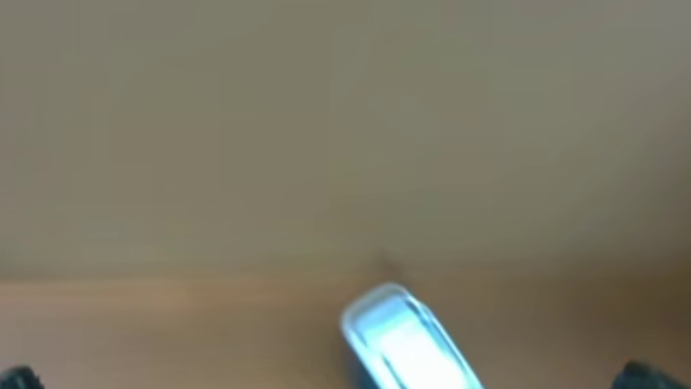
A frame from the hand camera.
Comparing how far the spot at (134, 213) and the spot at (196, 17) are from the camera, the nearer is the spot at (196, 17).
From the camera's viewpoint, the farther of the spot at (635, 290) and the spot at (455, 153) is the spot at (635, 290).
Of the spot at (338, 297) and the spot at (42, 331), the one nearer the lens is the spot at (42, 331).
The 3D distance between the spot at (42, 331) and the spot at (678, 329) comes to 72.3 centimeters.
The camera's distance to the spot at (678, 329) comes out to 68.2 centimeters.
